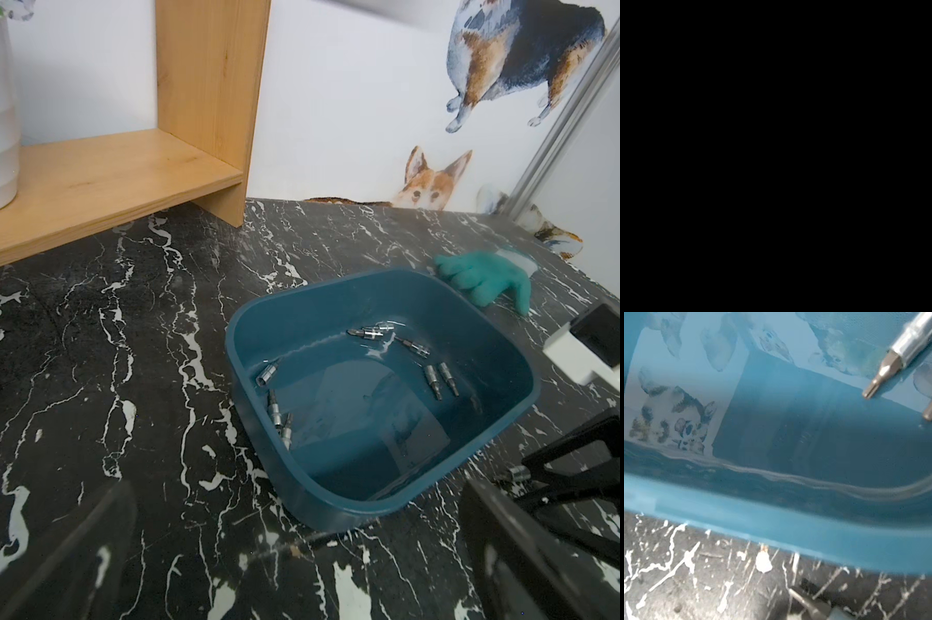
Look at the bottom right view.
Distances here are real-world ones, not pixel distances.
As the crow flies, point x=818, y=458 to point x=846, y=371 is 34 millimetres.
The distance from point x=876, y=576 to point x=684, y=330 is 128 millimetres.
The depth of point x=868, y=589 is 98 millimetres.
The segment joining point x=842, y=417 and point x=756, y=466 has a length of 37 millimetres.
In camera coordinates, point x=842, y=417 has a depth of 111 millimetres.
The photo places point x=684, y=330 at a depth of 143 millimetres.
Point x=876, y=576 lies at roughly 98 millimetres from the camera.
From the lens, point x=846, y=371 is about 114 millimetres away.
